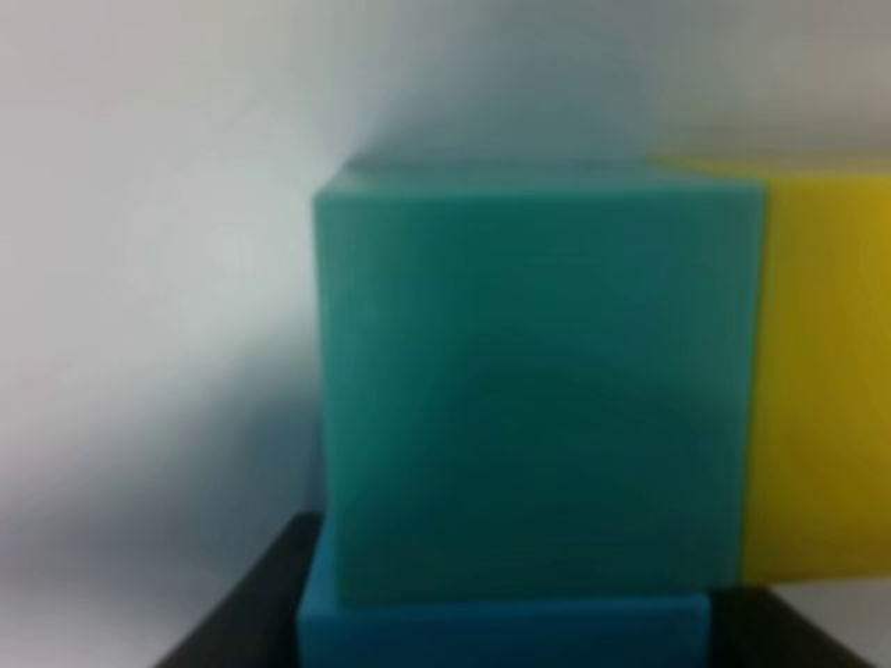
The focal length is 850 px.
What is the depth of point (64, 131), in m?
0.110
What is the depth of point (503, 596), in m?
0.087
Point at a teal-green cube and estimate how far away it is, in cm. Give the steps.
Location: (539, 327)
Edges: (325, 384), (749, 384)
Size in the image = 749 - 325 = 424 px
True size: about 4.1 cm
Distance from the camera = focal length * true size / size in the image = 850 * 4.1 / 424 = 8.2 cm
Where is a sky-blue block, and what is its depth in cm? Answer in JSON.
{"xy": [607, 632], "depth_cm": 8.8}
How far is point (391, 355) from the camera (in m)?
0.078
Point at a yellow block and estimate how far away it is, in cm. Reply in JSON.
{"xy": [817, 504], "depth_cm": 9.1}
